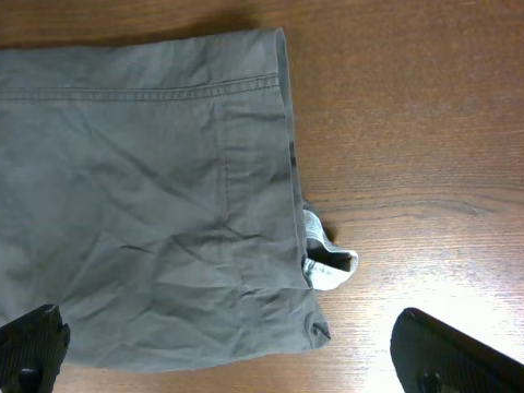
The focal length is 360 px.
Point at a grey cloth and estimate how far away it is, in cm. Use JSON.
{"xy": [92, 194], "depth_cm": 33.4}
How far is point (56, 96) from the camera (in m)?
0.325
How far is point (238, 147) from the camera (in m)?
0.313
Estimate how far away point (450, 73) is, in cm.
28.8
